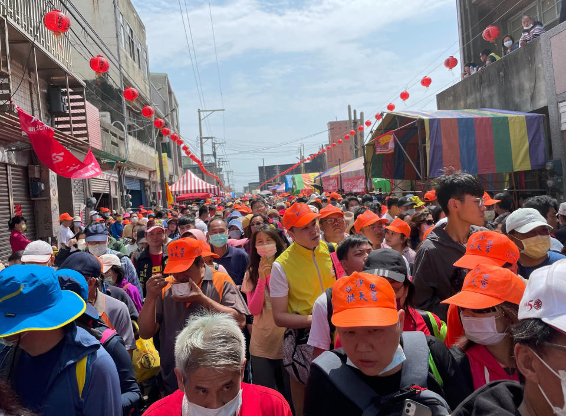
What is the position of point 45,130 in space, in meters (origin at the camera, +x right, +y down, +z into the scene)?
(-4.88, -1.59, 9.29)

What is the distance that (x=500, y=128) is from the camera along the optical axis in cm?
1203

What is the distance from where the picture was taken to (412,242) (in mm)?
6406

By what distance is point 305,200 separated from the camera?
11883mm

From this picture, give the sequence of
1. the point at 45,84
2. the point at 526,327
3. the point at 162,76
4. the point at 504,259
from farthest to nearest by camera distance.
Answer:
the point at 162,76
the point at 45,84
the point at 504,259
the point at 526,327

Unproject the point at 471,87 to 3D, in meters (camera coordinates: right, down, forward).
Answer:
(7.12, -4.53, 17.02)

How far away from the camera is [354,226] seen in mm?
6508

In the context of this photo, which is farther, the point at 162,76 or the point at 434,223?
the point at 162,76

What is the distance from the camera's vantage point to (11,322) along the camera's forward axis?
215 centimetres

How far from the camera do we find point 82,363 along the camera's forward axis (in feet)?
7.19

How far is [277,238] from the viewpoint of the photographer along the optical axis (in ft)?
15.5

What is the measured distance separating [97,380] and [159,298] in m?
1.47

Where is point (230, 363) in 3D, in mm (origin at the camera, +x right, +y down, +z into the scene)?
(-233, 685, 1994)

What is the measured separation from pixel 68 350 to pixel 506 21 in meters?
22.4

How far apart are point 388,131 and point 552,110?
457cm

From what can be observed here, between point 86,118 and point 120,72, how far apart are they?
7.17 ft

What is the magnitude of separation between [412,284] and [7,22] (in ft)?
33.0

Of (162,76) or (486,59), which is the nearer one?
(486,59)

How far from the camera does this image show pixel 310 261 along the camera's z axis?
377 centimetres

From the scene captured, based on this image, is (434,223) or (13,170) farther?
(13,170)

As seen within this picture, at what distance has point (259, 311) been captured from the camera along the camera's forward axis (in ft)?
13.3

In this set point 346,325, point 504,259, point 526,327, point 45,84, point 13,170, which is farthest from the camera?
point 45,84

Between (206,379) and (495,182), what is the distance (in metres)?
13.9
